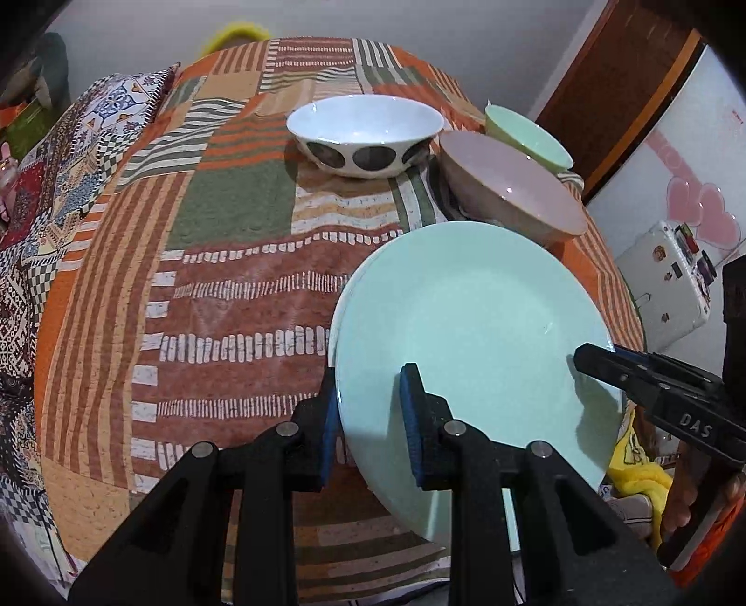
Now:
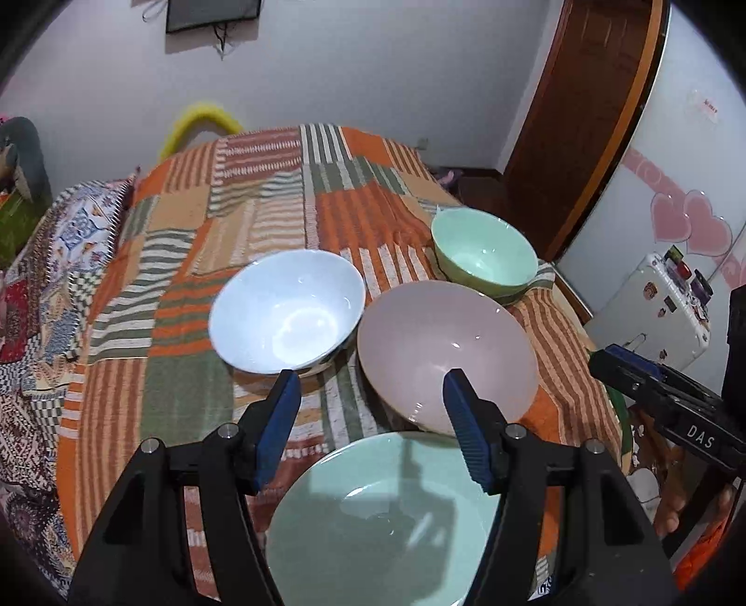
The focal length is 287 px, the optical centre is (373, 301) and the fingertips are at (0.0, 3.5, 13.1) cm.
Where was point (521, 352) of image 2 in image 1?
[567, 202]
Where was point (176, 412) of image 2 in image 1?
[220, 212]
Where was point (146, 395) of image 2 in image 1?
[186, 201]
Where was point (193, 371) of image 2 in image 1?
[249, 177]
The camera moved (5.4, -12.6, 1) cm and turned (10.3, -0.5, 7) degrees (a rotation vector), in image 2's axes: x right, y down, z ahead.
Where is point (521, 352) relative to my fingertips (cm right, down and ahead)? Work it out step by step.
In image 1: (567, 202)
Lens distortion: too large to triangulate
Estimated depth ≈ 23.4 cm
Right of the camera ≈ 13.5 cm
Down from the camera ≈ 4.6 cm
From the fingertips = (right, down, depth) - fingertips = (13.5, 4.6, 23.4) - (0.0, 3.5, 13.1) = (13.5, 1.1, 10.3) cm
Between the fingers? no
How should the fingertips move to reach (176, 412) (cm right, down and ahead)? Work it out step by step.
In image 1: (220, 212)
Lens distortion: too large to triangulate
Estimated depth ≈ 20.6 cm
Right of the camera ≈ -18.5 cm
Down from the camera ≈ 10.4 cm
From the fingertips = (right, down, depth) - fingertips = (-18.5, 10.4, 20.6) - (0.0, 3.5, 13.1) = (-18.5, 6.9, 7.5) cm
Between the fingers? no
